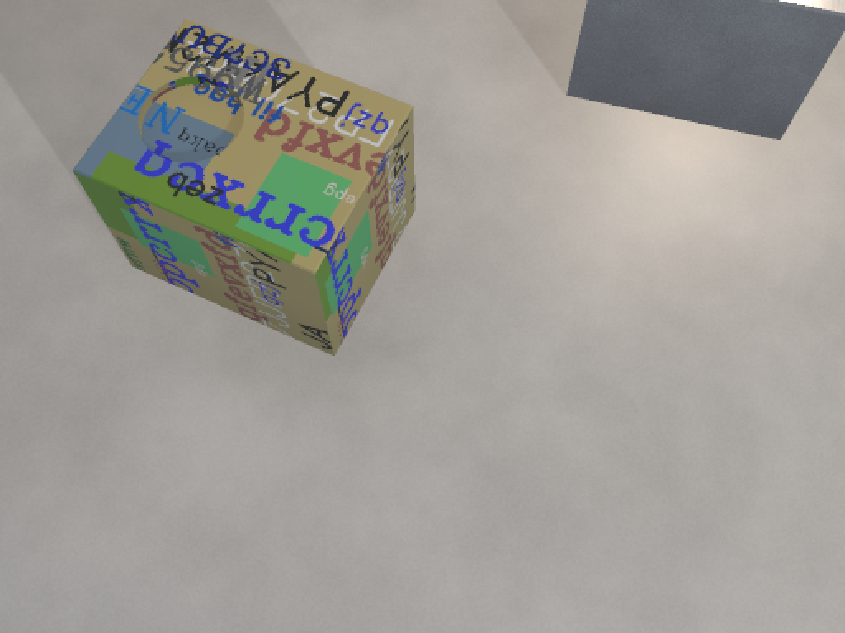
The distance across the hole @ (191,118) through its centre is 3.1 centimeters.
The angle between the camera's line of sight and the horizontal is 65 degrees.
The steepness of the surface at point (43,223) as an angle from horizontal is 0 degrees.
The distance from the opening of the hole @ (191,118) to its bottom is 0.3 centimeters.
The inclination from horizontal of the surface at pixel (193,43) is 0 degrees.
